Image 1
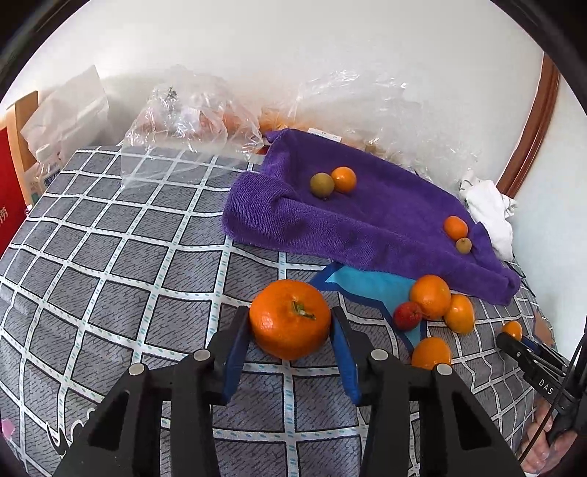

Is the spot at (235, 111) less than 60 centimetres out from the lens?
yes
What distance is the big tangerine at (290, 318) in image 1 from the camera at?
around 9.5 centimetres
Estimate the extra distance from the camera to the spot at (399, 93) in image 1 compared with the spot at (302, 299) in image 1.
around 18.6 centimetres
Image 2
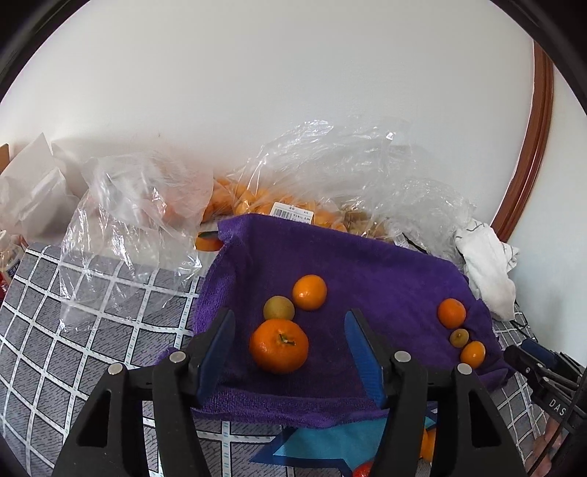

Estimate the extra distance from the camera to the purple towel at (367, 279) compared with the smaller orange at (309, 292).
around 7.2 centimetres
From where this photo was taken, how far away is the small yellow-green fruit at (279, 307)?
around 17.9 centimetres
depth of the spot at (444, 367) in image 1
around 6.1 centimetres
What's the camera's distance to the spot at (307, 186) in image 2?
around 33.1 centimetres
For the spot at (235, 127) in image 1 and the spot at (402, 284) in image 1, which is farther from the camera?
the spot at (235, 127) in image 1
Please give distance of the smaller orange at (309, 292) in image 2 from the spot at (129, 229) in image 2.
around 19.6 centimetres
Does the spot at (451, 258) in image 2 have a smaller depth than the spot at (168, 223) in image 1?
no
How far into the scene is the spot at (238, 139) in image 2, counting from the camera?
around 32.7 centimetres
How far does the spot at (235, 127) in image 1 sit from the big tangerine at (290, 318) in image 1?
around 24.5 centimetres
